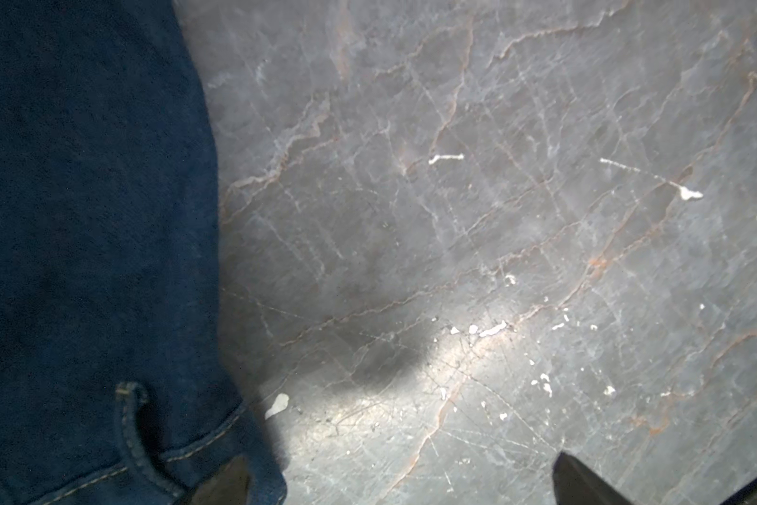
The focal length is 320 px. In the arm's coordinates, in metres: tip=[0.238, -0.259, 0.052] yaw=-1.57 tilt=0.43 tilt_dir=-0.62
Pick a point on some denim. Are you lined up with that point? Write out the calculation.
Denim: pixel (94, 408)
Where the gripper would land: (373, 402)
Offset right in the picture ≈ -0.094 m
Offset up in the picture ≈ 0.013 m
Picture right, in the arm's axes = (cos(yaw), sin(yaw)) = (cos(-1.57), sin(-1.57)) = (0.001, -1.000)
Picture up, in the arm's axes = (-sin(yaw), cos(yaw)) = (1.000, 0.001)
Move = offset right × picture right + offset up × picture up = -0.094 × (0.001, -1.000) + 0.013 × (1.000, 0.001) = (0.013, 0.094) m
Goal = tip + move = (0.238, -0.259) + (0.013, 0.094) = (0.251, -0.165) m
Length of the move = √(0.013² + 0.094²) = 0.095 m
Lined up (within 0.02 m)? 0.095 ≥ 0.02, so no
